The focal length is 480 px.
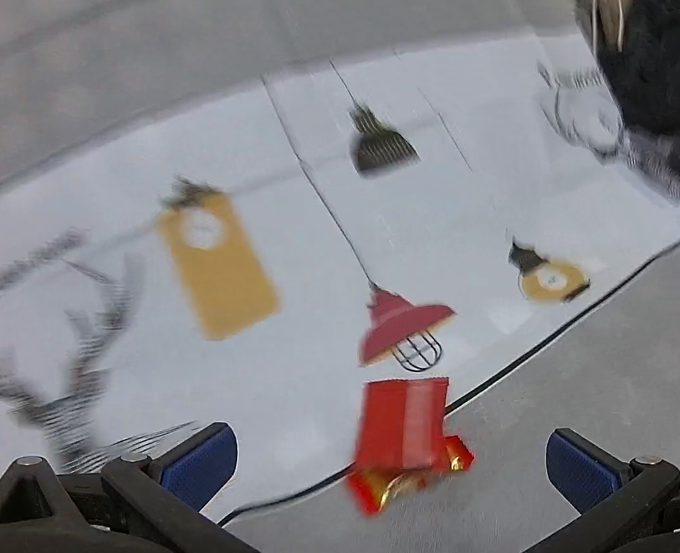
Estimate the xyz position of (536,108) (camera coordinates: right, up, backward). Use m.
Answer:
(0.194, 0.175, -0.436)

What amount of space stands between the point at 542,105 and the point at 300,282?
1.038ft

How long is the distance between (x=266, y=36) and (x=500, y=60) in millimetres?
238

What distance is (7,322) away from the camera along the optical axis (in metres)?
0.29

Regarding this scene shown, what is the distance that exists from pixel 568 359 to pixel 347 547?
0.526 ft

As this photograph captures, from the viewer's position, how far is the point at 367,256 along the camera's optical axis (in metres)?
0.34

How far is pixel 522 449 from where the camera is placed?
0.21 metres

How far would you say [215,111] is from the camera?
0.36 metres

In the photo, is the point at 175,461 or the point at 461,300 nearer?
the point at 175,461

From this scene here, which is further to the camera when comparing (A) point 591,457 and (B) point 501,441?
(B) point 501,441

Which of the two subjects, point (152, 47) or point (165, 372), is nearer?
point (165, 372)

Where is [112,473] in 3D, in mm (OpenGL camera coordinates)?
(-45, -37, -80)

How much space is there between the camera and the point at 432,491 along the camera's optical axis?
0.670 ft

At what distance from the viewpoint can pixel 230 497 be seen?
0.740 feet

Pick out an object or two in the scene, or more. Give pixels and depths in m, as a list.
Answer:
- white cloth (76, 194): 0.328 m
- gold-red wrapper (396, 486): 0.203 m

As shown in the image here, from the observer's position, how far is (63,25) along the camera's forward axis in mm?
331

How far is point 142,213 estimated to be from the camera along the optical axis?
0.34 metres

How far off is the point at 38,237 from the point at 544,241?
392mm
